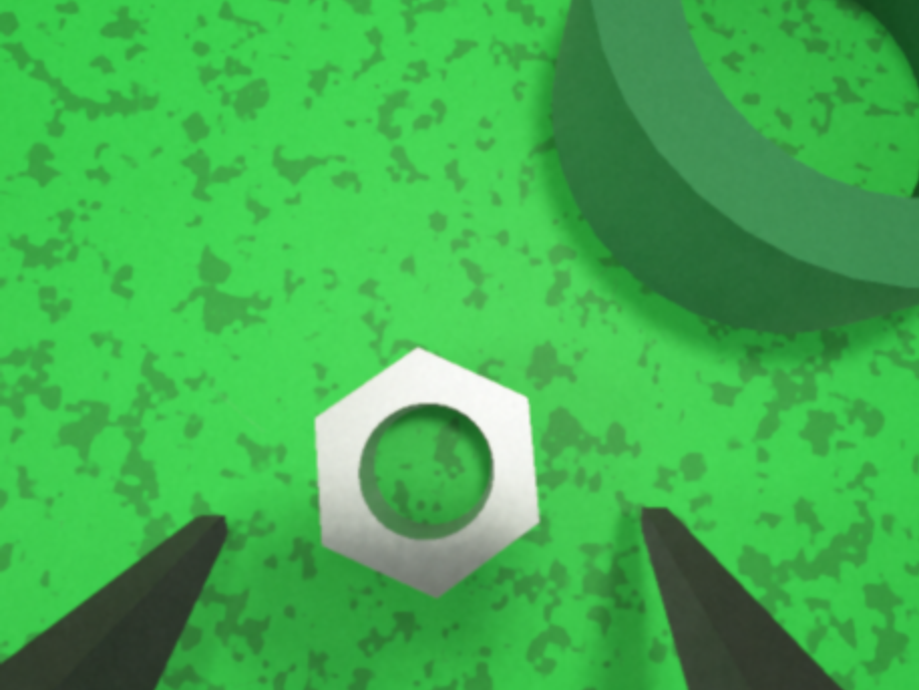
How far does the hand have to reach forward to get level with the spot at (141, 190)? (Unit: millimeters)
About 41 millimeters, forward only.

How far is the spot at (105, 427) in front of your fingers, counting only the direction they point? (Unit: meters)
0.018 meters from the fingertips.

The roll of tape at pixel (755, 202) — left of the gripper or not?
No.

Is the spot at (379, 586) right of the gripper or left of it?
Left for the spot at (379, 586).

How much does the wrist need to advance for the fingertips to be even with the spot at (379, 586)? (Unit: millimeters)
5 millimeters.

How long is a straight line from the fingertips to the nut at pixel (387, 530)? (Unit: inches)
About 0.4 inches straight-line.

